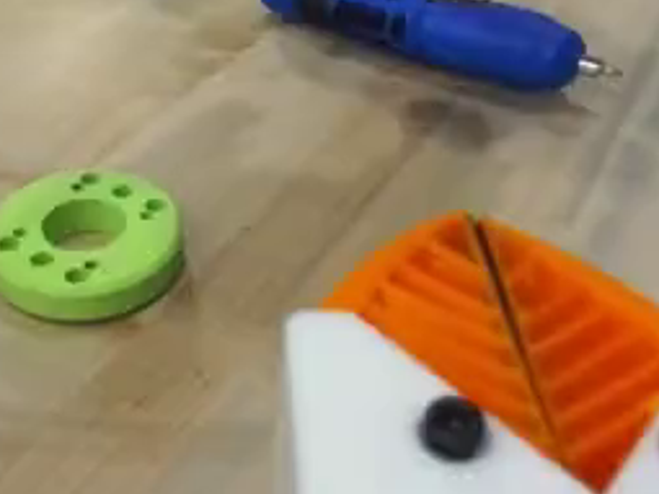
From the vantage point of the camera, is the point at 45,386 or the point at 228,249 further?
the point at 228,249

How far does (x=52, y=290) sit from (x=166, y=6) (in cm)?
30.6

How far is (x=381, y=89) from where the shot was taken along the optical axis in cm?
56.4

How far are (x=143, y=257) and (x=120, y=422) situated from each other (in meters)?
0.076

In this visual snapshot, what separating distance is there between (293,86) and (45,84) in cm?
14.7

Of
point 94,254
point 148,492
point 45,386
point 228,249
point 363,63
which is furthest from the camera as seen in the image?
point 363,63

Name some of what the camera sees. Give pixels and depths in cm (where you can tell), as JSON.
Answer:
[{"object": "screwdriver", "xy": [427, 19], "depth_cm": 55.9}, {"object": "green ring", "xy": [81, 239]}]

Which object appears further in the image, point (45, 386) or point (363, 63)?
point (363, 63)

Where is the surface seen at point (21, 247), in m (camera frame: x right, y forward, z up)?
(-0.134, 0.400, 0.000)

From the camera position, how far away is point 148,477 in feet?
1.115

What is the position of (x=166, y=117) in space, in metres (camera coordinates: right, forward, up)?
(-0.092, 0.522, 0.073)

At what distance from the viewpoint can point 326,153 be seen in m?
0.507

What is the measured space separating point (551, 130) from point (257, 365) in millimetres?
246

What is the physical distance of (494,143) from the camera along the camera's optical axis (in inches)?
20.67

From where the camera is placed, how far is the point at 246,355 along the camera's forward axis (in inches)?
15.34

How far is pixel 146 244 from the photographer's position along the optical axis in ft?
1.336

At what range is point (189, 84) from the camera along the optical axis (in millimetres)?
551

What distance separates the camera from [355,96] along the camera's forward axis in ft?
1.817
